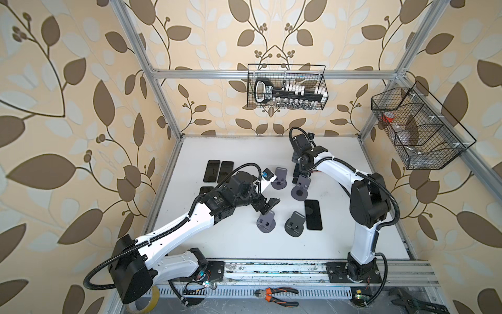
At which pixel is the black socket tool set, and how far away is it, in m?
(265, 91), 0.862 m
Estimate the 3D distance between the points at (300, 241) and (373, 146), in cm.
74.6
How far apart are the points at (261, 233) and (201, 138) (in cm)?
70.0
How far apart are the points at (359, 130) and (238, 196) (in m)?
0.998
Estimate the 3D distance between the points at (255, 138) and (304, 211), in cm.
54.6
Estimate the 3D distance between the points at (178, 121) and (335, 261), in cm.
111.4
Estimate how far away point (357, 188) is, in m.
0.503
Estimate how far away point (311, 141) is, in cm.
84.0
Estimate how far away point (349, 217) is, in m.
0.566
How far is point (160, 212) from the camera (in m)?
0.920
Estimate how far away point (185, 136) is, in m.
1.262
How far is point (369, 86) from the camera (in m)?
1.004
